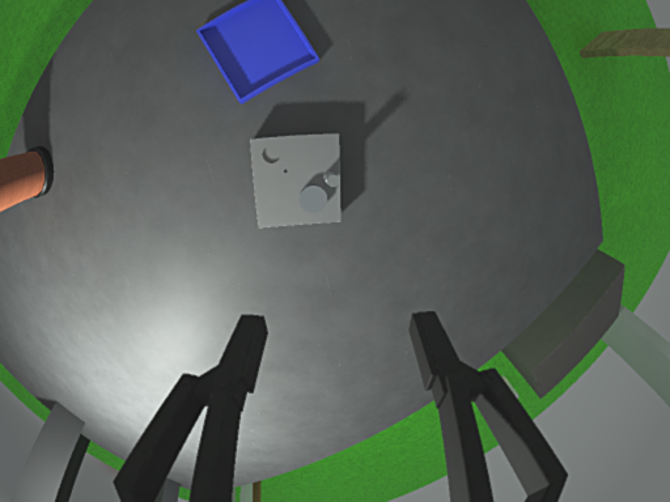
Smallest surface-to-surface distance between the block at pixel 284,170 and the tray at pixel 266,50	5.0 cm
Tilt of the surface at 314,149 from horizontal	0 degrees
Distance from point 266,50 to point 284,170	16.6 cm
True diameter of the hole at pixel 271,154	2.2 cm
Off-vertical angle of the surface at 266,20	90 degrees
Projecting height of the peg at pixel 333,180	3.8 cm
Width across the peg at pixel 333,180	1.4 cm
